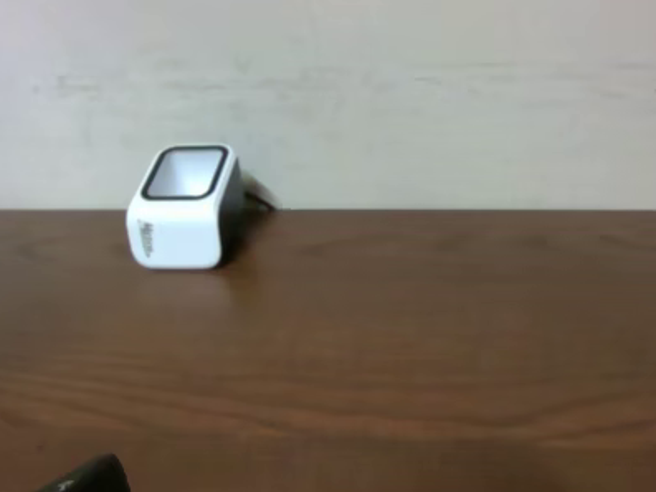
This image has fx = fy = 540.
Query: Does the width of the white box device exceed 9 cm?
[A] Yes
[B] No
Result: A
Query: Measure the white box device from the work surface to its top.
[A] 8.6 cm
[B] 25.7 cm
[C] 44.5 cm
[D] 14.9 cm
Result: A
